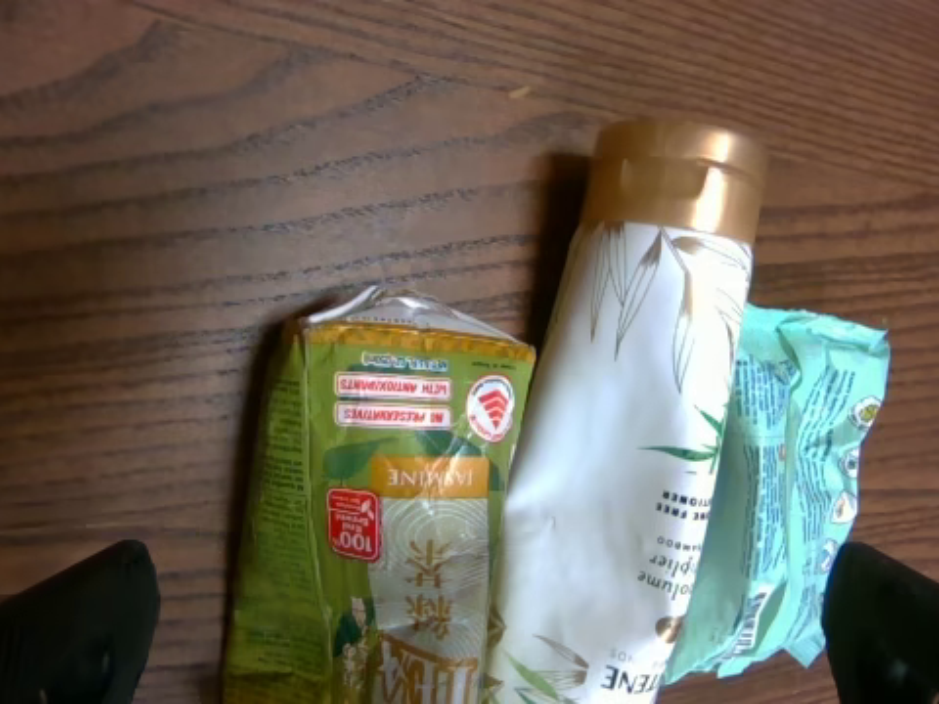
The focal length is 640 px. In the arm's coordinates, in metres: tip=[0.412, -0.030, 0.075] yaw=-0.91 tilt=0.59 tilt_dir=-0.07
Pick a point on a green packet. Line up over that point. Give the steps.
Green packet: pixel (402, 380)
Spot straight below the gripper: (396, 511)
Gap right in the picture ≈ 0.001 m
Gap up in the picture ≈ 0.027 m
Picture right, in the arm's axes = (cos(yaw), sin(yaw)) = (cos(-0.91), sin(-0.91)) = (0.614, -0.790)
Picture up, in the arm's axes = (-sin(yaw), cos(yaw)) = (0.790, 0.614)
Move = gap right × picture right + gap up × picture up = 0.001 × (0.614, -0.790) + 0.027 × (0.790, 0.614) = (0.022, 0.016) m
Target = tip + move = (0.412, -0.030) + (0.022, 0.016) = (0.434, -0.014) m
Distance to move = √(0.022² + 0.016²) = 0.027 m
Already lined up (within 0.02 m)? 0.027 ≥ 0.02, so no
